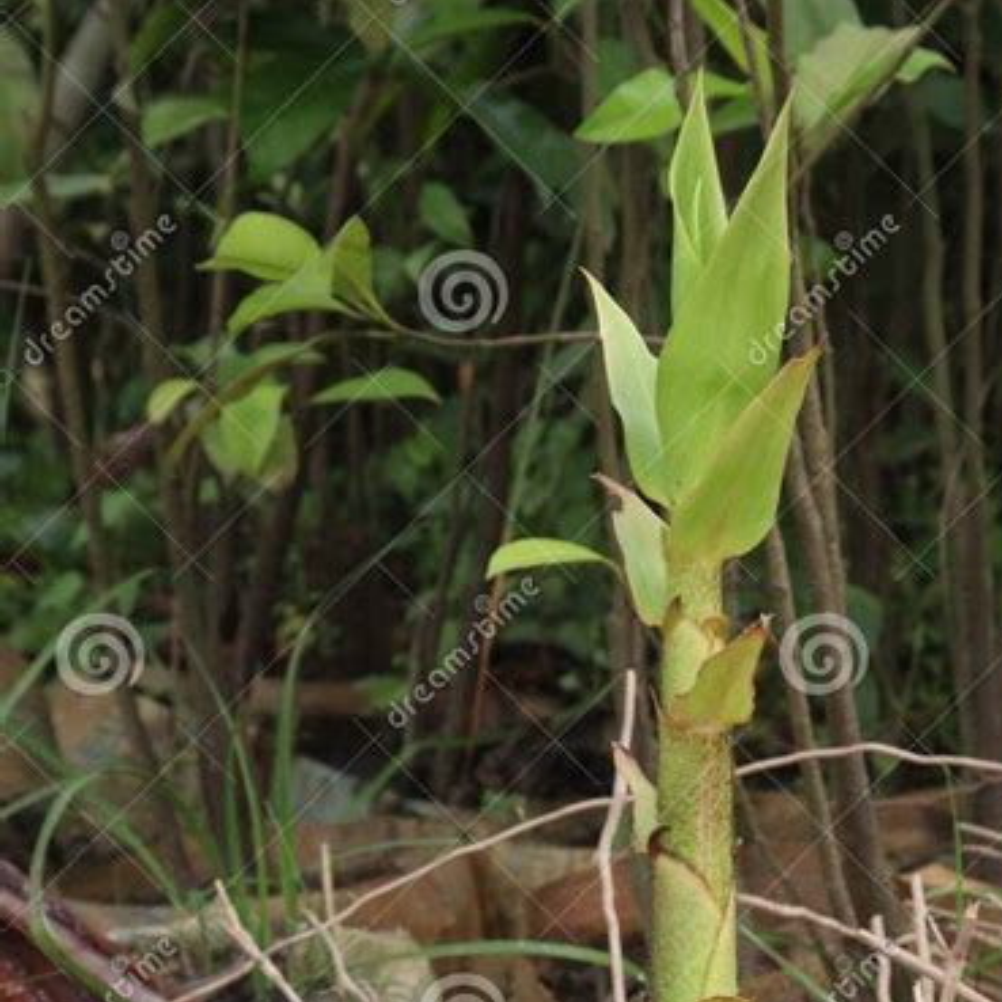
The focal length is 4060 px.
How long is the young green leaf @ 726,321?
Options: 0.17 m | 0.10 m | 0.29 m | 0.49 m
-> 0.17 m
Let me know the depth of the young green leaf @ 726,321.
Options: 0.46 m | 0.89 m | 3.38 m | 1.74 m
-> 1.74 m
